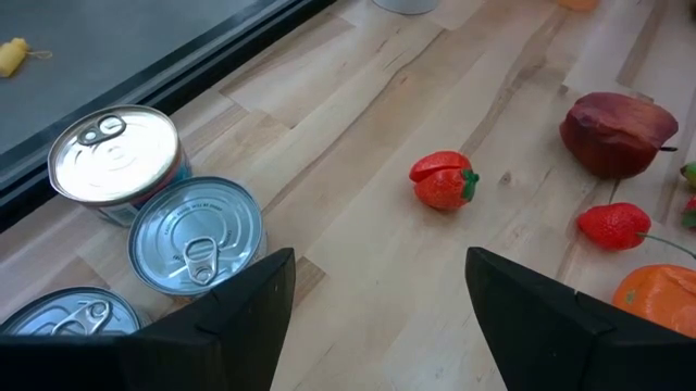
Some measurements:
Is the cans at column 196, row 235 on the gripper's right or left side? left
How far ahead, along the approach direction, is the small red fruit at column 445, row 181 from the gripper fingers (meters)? 0.151 meters
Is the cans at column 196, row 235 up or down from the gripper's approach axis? down
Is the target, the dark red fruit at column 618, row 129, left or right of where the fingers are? right
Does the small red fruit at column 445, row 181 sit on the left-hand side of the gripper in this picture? no
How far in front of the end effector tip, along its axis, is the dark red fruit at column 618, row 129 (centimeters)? 18.2 centimeters
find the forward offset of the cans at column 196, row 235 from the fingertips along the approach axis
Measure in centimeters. 11.2 centimeters
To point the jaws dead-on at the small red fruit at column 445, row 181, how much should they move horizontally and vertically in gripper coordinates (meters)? 0.058 meters right, 0.021 meters down
